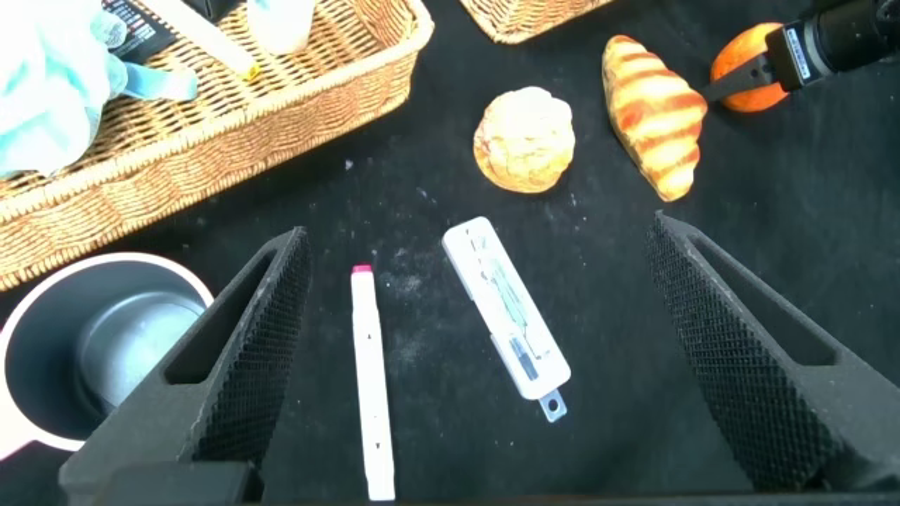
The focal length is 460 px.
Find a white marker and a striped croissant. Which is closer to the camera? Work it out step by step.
White marker: at (367, 325), depth ≈ 27.6 cm
Striped croissant: at (657, 110), depth ≈ 36.6 cm
Depths: 27.6 < 36.6
Closer to the camera: white marker
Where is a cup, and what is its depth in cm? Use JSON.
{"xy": [104, 316], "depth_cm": 24.6}
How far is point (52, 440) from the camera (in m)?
0.185
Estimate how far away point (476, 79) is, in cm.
37.8
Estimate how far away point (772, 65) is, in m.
0.371
